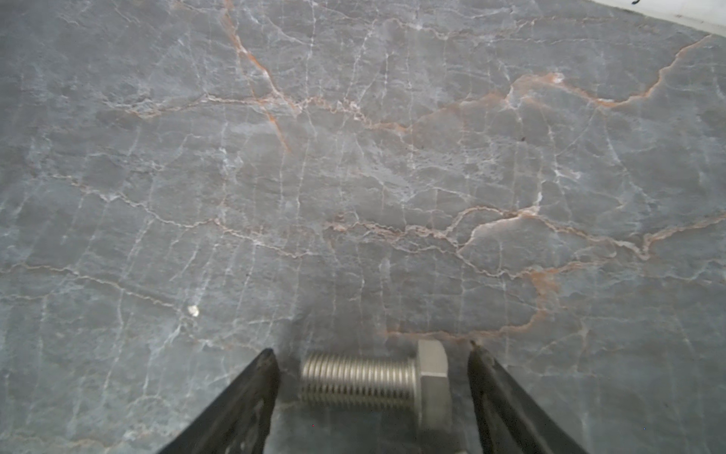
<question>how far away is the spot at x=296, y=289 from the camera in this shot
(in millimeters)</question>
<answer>105 mm.</answer>
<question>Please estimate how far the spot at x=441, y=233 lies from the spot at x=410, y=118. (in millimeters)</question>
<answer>53 mm.</answer>
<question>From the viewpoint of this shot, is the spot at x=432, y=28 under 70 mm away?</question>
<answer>No.</answer>
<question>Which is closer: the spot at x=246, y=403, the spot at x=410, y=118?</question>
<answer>The spot at x=246, y=403.</answer>
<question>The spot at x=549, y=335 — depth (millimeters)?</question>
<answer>102 mm.</answer>
